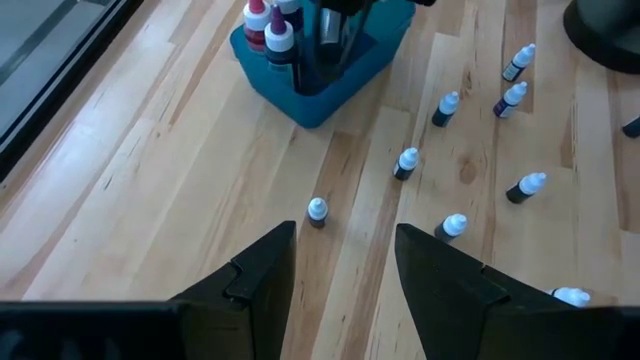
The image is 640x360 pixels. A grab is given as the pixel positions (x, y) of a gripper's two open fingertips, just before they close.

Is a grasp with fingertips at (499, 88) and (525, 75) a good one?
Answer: No

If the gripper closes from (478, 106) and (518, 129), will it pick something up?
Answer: No

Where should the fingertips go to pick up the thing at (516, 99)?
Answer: [[501, 90], [513, 118]]

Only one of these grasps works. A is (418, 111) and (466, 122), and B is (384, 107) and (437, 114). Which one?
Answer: A

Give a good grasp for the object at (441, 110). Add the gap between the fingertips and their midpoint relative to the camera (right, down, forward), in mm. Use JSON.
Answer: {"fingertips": [[427, 108], [458, 123]], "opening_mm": 38, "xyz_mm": [136, -76, 364]}

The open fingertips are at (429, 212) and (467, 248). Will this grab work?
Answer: Yes

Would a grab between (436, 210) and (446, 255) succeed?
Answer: Yes

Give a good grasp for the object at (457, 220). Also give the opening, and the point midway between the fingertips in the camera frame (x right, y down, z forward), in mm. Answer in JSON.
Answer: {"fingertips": [[432, 215], [461, 249]], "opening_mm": 40, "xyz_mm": [118, 47, 307]}

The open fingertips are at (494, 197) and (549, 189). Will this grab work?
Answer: Yes

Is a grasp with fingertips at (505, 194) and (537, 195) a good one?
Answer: Yes

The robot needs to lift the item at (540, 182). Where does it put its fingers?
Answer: [[506, 176], [534, 207]]

